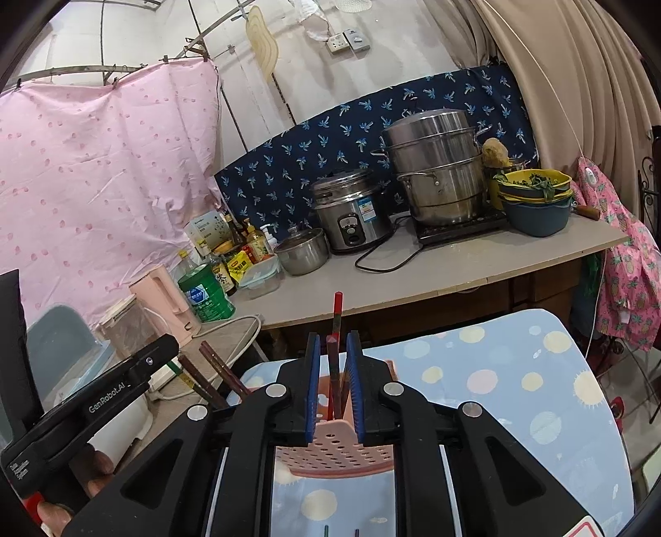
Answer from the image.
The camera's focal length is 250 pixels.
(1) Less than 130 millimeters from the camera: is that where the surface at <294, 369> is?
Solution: yes
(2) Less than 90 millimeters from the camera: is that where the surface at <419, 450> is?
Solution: yes
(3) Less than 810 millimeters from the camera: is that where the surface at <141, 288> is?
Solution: yes
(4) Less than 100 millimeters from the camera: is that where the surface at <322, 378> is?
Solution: no
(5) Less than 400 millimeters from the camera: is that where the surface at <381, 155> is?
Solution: no
